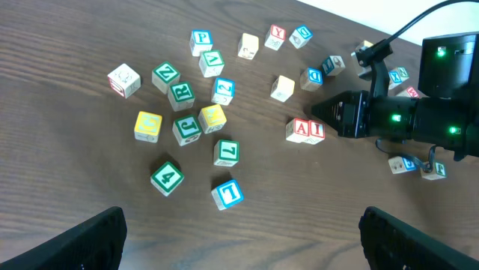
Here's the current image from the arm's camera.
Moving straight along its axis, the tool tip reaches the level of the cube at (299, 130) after 29.1 centimeters.
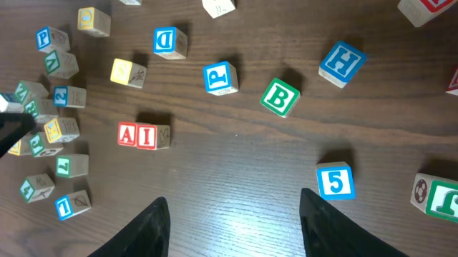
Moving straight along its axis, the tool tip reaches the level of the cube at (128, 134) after 19.1 centimeters.
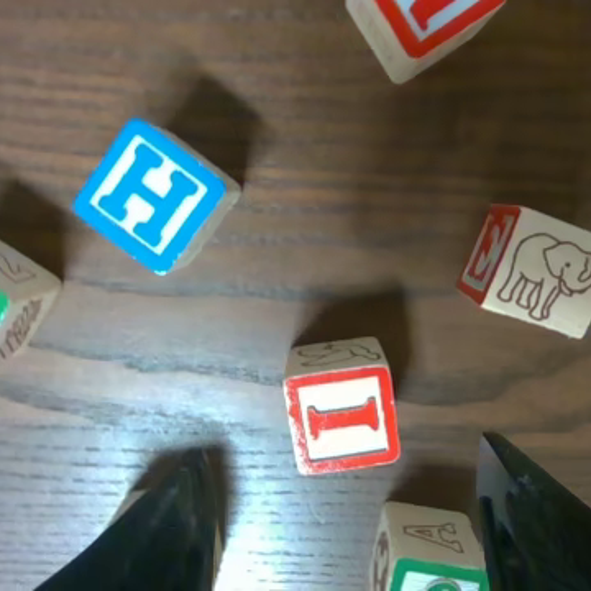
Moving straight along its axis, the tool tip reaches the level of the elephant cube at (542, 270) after 6.1 centimeters.
